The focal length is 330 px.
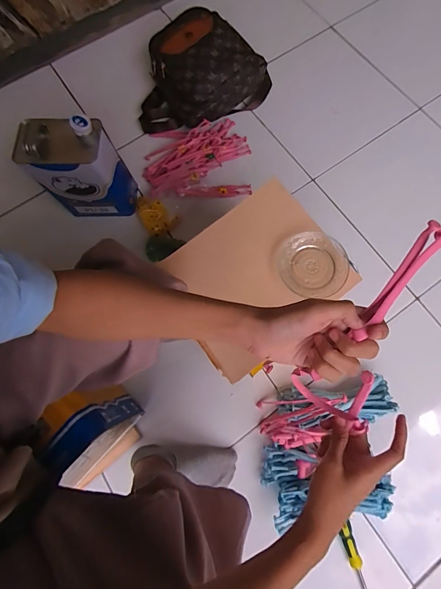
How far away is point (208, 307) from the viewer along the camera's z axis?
30.8 cm

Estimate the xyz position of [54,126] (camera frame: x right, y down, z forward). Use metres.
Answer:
(-0.324, -0.333, 0.640)

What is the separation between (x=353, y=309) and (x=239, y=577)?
26.5 centimetres

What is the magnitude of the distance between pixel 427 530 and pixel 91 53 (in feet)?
4.735

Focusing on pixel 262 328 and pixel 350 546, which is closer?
pixel 262 328

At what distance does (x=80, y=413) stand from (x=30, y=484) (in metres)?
0.115

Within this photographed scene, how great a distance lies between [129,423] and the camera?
0.735 metres

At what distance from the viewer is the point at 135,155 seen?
2.939ft

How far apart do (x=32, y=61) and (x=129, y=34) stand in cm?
29.5

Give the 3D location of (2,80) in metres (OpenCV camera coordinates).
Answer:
(-0.600, -0.596, 0.897)

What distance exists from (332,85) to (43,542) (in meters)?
1.071

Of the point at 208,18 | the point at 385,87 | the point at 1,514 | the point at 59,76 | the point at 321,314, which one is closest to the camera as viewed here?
the point at 321,314

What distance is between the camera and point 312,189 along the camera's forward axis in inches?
33.38

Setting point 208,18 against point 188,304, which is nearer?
point 188,304

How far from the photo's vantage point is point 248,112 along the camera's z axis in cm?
88.0

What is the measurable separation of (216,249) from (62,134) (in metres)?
0.388

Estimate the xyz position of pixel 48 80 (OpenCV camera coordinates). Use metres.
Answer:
(-0.492, -0.621, 0.928)

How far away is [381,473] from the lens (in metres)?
0.344

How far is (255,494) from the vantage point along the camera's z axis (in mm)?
693

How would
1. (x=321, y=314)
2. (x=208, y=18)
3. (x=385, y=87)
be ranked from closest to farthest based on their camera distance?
(x=321, y=314), (x=208, y=18), (x=385, y=87)

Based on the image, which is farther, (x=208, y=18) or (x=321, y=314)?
(x=208, y=18)

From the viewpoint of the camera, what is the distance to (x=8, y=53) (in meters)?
0.866

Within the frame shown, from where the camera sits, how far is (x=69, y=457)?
0.512 m
